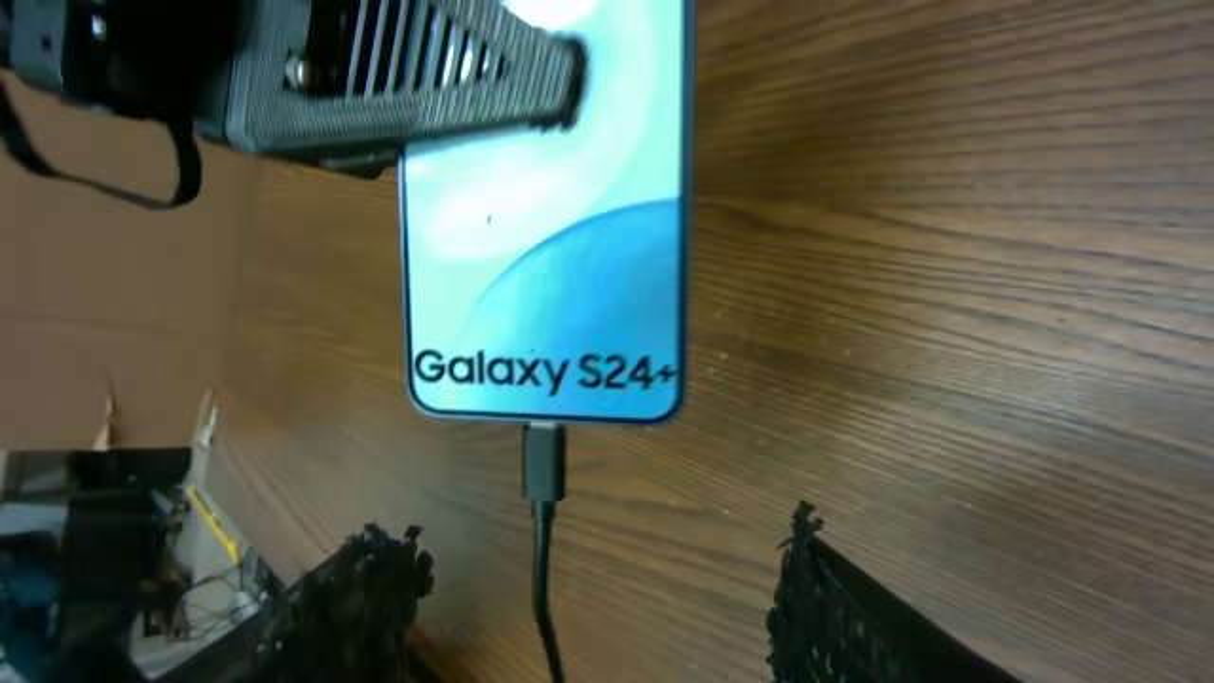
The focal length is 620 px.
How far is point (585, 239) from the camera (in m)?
0.15
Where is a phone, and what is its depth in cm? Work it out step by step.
Position in the image: (545, 215)
Endpoints: (402, 205), (690, 213)
Size in the image = sqrt((690 - 402)**2 + (213 - 205)**2) = 288 px
Actual size ~ 7.4 cm
Depth = focal length * actual size / size in the image = 620 * 7.4 / 288 = 15.9 cm
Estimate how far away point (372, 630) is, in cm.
7.9
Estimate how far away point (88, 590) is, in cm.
294.6
